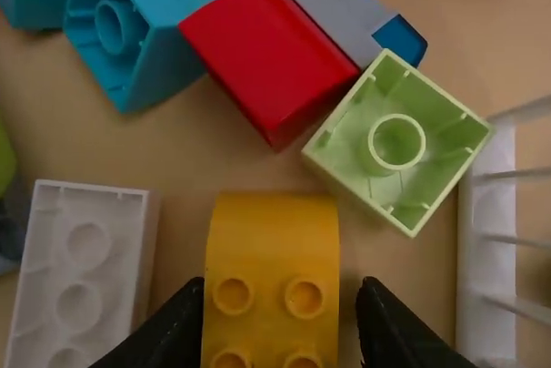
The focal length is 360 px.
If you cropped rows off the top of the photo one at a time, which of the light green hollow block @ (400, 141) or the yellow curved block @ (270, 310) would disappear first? The light green hollow block
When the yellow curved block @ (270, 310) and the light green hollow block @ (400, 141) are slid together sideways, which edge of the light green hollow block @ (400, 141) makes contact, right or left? Left
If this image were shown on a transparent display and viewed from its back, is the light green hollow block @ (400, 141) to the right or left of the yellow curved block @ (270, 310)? Left
